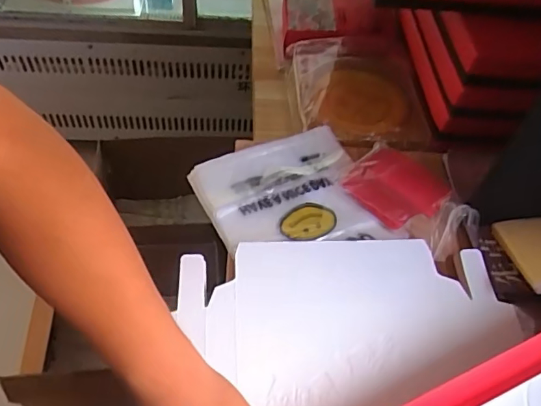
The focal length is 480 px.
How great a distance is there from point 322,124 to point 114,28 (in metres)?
0.82

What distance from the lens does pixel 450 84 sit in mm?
642

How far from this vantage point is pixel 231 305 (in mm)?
492

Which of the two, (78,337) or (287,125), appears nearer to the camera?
(287,125)

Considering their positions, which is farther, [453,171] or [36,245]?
[453,171]

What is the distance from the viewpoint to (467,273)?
0.52m

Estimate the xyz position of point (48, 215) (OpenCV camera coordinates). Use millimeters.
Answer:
(-124, 7, 270)

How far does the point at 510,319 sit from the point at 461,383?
133 millimetres

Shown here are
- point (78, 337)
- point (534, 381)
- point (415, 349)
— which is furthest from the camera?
point (78, 337)

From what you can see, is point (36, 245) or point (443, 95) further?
point (443, 95)

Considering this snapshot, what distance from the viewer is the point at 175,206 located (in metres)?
1.38

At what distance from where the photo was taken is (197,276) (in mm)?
508

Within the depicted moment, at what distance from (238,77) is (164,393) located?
3.820ft

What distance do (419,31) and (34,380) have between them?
0.86m

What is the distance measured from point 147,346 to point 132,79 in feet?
3.89

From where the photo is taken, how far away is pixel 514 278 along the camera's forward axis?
534 millimetres

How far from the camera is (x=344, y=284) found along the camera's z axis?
512 mm

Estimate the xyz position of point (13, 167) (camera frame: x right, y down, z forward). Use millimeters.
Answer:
(-137, -19, 258)

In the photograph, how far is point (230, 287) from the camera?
50.0 cm

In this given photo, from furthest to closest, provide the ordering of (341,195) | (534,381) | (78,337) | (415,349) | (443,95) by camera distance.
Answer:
1. (78,337)
2. (443,95)
3. (341,195)
4. (415,349)
5. (534,381)

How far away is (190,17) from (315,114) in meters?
0.70

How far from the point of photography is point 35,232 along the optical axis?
273 mm

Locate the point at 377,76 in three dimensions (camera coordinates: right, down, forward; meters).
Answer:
(0.167, -0.198, 0.758)
